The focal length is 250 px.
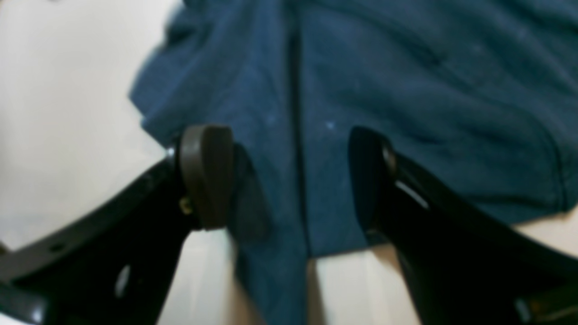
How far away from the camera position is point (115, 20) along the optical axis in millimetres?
140

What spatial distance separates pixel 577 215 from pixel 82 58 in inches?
9.87

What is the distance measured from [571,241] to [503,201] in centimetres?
3.3

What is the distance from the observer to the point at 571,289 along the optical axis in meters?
0.04

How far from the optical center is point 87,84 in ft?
0.46

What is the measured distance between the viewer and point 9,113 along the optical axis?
137 millimetres

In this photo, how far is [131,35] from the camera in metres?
0.14

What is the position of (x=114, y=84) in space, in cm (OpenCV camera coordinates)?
(-9.9, -4.4, 13.8)

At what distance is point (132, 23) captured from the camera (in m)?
0.14

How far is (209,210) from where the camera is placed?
0.08 metres

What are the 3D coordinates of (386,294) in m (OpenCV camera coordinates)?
(0.044, 0.059, 0.111)

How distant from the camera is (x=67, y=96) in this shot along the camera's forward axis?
0.14 meters

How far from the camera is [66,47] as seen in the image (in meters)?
0.14

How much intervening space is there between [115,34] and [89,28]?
18 mm

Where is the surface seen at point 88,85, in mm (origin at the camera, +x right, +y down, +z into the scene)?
(-114, -44, 139)

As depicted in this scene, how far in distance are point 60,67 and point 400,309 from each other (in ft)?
0.72
